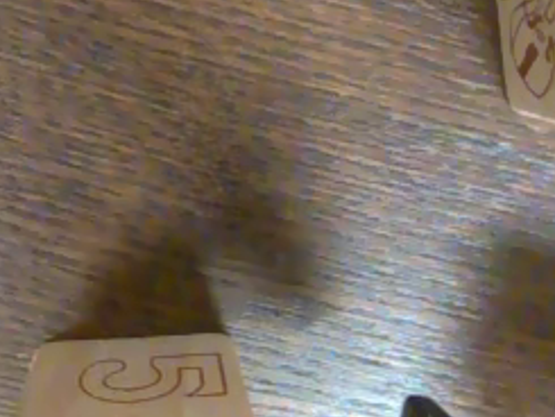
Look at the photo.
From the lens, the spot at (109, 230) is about 4 inches away.
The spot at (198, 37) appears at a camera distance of 4 inches.
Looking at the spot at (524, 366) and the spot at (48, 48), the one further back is the spot at (524, 366).
